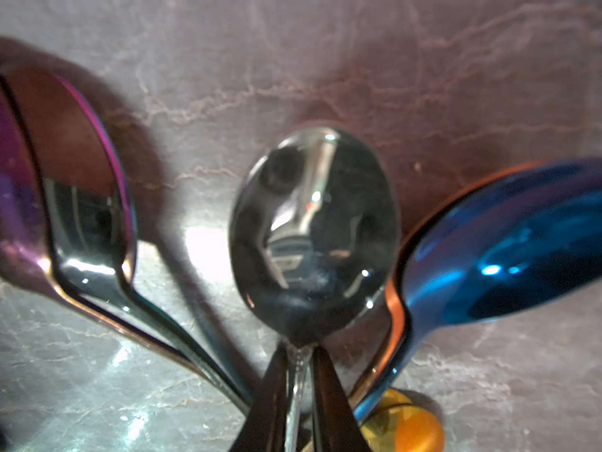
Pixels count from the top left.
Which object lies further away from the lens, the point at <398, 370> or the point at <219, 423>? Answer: point at <219, 423>
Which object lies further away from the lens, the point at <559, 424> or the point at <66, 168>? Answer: point at <559, 424>
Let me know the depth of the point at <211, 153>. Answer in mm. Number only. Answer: 66
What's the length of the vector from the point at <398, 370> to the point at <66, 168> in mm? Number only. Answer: 107
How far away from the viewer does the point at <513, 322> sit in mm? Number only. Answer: 85
